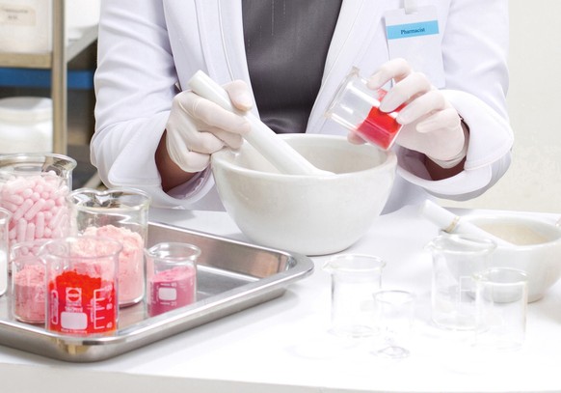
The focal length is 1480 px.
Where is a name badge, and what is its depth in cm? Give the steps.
Location: (416, 41)
Opposite edges: (398, 10), (443, 86)
Apparent size = √((443 - 398)² + (86 - 10)²) = 88 px
Physical size ≈ 11.5 cm
Depth = focal length · physical size / apparent size = 1480 · 11.5 / 88 = 193.4 cm
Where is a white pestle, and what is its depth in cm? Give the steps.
Location: (258, 130)
Opposite edges: (193, 76), (330, 175)
Apparent size = √((330 - 193)² + (175 - 76)²) = 169 px
Physical size ≈ 18.2 cm
Depth = focal length · physical size / apparent size = 1480 · 18.2 / 169 = 159.4 cm
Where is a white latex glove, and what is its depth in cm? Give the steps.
Location: (421, 114)
Opposite edges: (383, 65), (459, 162)
Apparent size = √((459 - 383)² + (162 - 65)²) = 123 px
Physical size ≈ 13.6 cm
Depth = focal length · physical size / apparent size = 1480 · 13.6 / 123 = 163.6 cm
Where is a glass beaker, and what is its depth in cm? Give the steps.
Location: (118, 227)
Opposite edges: (99, 190), (143, 296)
Apparent size = √((143 - 99)² + (296 - 190)²) = 115 px
Physical size ≈ 11.7 cm
Depth = focal length · physical size / apparent size = 1480 · 11.7 / 115 = 150.6 cm
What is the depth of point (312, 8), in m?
1.939
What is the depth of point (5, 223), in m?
1.502
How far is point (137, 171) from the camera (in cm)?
177.0
